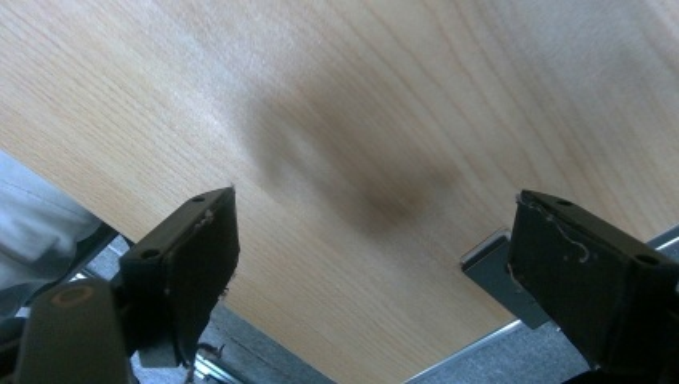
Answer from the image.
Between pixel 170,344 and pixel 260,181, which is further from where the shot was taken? Pixel 260,181.
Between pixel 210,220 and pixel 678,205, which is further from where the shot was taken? Pixel 678,205.
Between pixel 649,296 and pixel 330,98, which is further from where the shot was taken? Pixel 330,98.
